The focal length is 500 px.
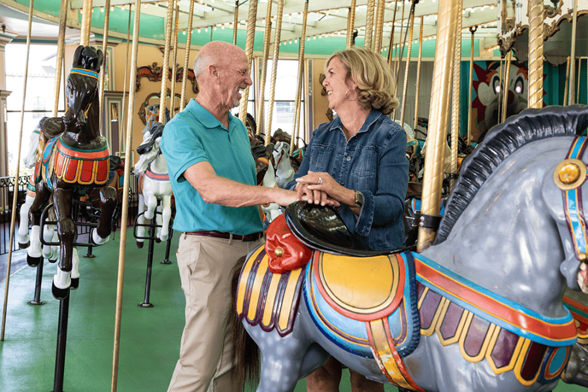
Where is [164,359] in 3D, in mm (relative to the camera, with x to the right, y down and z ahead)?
(-846, 1063, 3283)

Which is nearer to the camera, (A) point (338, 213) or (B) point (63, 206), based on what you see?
(A) point (338, 213)

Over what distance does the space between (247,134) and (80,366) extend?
79.0 inches

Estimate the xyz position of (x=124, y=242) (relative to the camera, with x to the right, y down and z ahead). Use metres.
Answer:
(-0.65, 0.18, 1.93)

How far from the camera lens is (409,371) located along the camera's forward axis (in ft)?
4.41

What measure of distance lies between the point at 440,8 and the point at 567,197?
671 millimetres

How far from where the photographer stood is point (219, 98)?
6.19 ft

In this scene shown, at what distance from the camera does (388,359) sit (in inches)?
53.4

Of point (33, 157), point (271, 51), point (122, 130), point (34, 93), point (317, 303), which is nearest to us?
point (317, 303)

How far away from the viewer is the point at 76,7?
8.02 m

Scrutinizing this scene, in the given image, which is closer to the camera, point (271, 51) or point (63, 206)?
point (63, 206)

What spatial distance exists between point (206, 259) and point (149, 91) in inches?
378

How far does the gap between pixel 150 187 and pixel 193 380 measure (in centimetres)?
318

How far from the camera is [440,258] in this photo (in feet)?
4.30

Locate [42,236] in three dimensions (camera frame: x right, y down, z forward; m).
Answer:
(-1.46, 0.24, 2.93)

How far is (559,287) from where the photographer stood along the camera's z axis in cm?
114

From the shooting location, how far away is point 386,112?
5.67 feet

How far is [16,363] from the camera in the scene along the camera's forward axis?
124 inches

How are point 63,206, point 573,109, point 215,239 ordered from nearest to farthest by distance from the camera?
1. point 573,109
2. point 215,239
3. point 63,206

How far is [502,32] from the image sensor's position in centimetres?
613

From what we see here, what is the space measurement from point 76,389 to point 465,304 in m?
2.44

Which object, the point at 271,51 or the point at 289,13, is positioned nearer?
the point at 289,13

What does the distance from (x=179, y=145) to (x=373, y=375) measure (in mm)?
971
